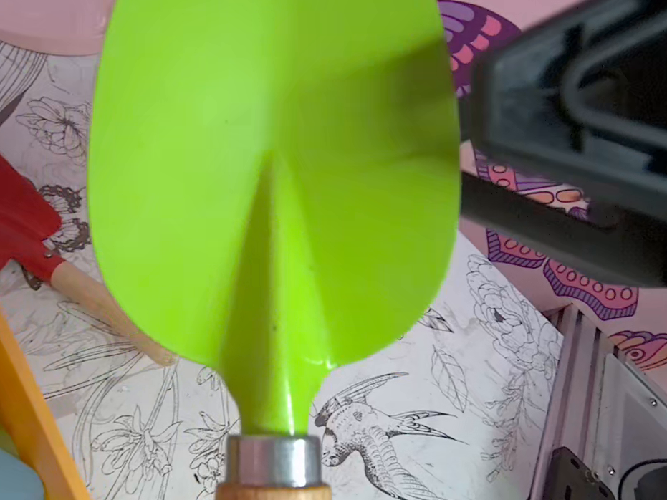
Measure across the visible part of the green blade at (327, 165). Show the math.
Real size ~ 6.4 cm
Opposite edges: (89, 165), (457, 165)
Size in the image = 457 - 89 = 368 px
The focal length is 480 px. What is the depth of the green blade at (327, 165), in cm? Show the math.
Distance from the camera = focal length * real size / size in the image = 480 * 6.4 / 368 = 8.3 cm
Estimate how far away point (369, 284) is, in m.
0.087
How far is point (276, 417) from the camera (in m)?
0.079
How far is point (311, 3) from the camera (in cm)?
8.1
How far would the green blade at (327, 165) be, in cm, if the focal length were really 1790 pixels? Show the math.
Distance from the camera = focal length * real size / size in the image = 1790 * 6.4 / 368 = 31.1 cm
